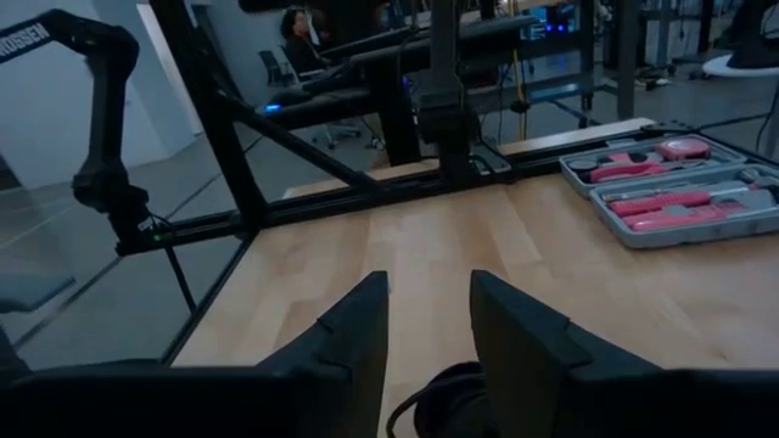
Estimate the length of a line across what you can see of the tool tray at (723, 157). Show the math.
True size: about 21.3 cm
Opposite edges: (566, 178), (724, 147)
Apparent size = sqrt((724 - 566)^2 + (178 - 147)^2) = 161 px
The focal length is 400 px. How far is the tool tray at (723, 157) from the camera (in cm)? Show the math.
Depth = focal length * true size / apparent size = 400 * 21.3 / 161 = 52.9 cm
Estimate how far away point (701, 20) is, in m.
3.443
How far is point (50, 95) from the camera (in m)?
3.892
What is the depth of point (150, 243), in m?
0.721
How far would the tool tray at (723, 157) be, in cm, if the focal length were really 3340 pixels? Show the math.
Depth = focal length * true size / apparent size = 3340 * 21.3 / 161 = 441.9 cm
